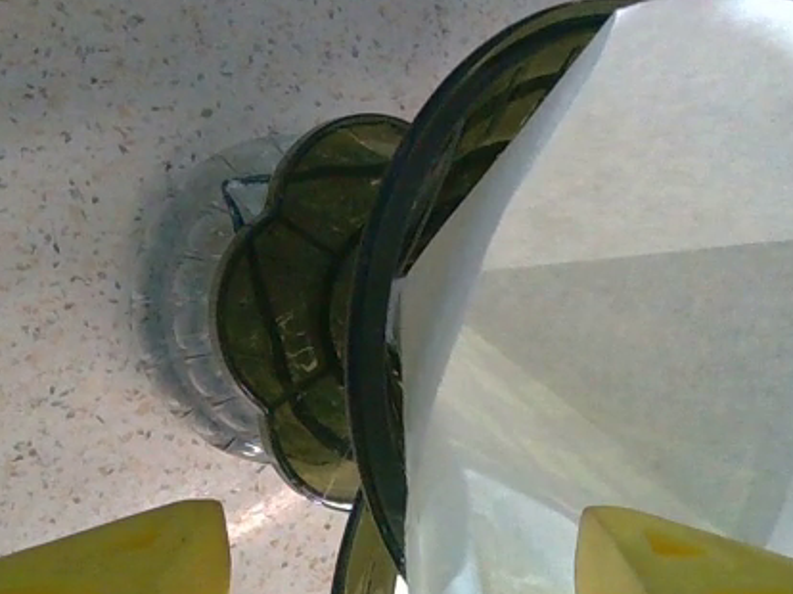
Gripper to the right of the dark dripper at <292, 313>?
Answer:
Yep.
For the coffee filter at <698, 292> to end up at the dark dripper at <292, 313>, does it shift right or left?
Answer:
Left.
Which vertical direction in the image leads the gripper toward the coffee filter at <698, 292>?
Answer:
Up.
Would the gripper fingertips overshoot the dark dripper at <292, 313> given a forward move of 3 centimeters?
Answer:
Nope.
